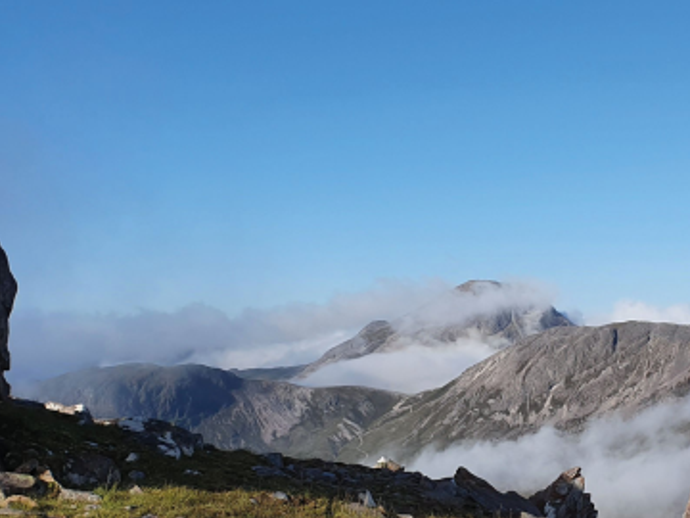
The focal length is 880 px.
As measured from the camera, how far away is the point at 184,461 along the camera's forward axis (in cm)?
3702

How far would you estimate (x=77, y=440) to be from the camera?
36.6m

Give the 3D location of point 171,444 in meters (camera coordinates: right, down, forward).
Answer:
(-7.22, 8.03, 39.48)

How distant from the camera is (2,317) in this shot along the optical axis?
1457 inches

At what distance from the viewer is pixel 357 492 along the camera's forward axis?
35131 mm

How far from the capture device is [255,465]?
39.7m

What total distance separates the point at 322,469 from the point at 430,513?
39.3 feet

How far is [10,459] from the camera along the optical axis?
3194 centimetres

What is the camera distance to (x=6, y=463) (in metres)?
31.6

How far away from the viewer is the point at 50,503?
26180 mm

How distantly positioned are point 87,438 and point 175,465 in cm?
442

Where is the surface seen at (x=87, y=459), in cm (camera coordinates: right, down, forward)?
(-900, 725, 3340)

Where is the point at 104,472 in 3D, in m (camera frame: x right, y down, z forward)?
(-8.18, 7.54, 32.45)

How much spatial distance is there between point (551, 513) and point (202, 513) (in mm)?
22074

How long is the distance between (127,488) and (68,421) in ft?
36.5

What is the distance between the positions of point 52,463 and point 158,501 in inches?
314

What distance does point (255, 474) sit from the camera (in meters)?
36.1

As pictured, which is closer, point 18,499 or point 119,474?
point 18,499

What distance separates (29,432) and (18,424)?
0.78 metres
